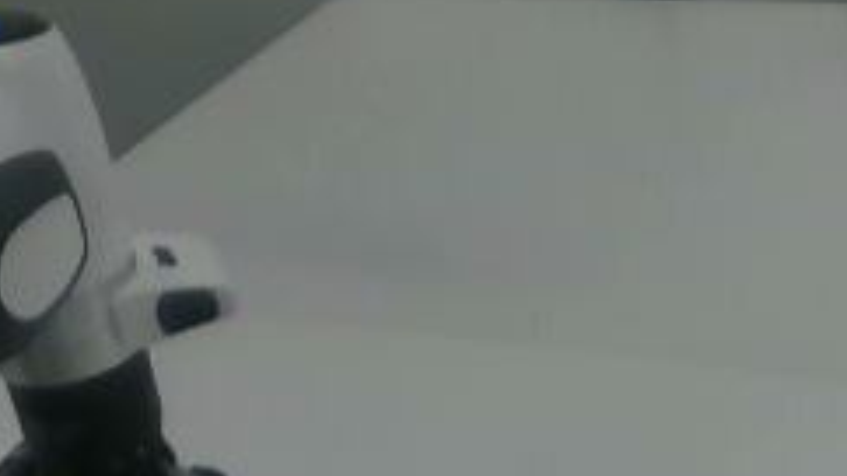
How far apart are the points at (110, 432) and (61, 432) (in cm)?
2.5
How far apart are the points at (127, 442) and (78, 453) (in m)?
0.026
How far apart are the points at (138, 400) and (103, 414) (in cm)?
2.2
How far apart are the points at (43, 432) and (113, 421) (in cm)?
3.6
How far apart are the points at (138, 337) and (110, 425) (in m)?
0.051
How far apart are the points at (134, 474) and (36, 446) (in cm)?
5.4
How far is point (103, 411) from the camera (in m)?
1.081
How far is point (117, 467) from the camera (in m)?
1.121
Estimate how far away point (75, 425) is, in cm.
108.1
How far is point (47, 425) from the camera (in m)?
1.084
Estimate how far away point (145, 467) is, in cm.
111.3
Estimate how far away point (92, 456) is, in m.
1.093
